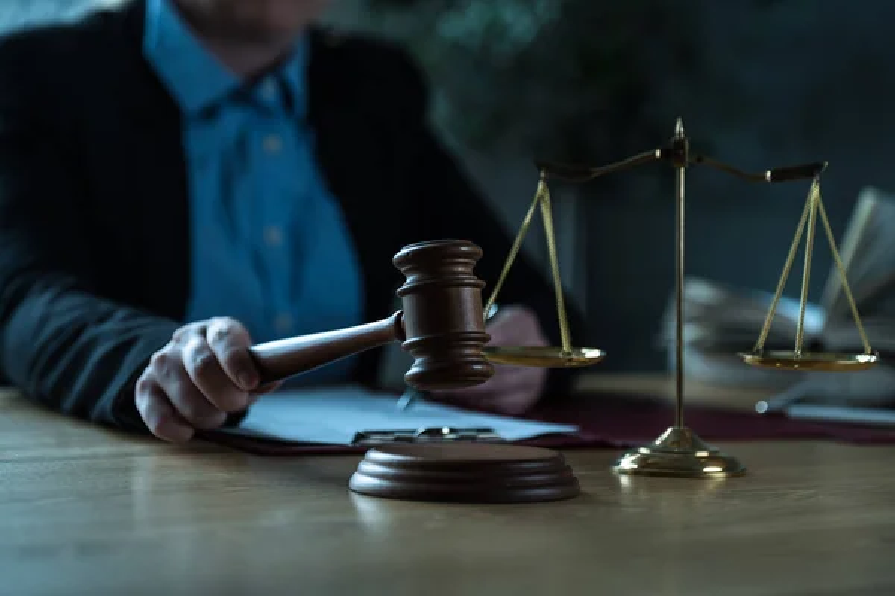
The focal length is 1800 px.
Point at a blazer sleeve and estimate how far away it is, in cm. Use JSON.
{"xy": [478, 227], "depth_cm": 174.9}
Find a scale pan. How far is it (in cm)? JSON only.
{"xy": [810, 361], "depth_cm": 90.0}
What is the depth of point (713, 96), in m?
2.477
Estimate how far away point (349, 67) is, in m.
1.787
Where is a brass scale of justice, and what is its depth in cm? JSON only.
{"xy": [679, 435], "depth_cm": 95.9}
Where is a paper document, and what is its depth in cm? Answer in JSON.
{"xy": [370, 416], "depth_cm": 117.9}
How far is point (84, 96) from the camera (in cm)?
159.3
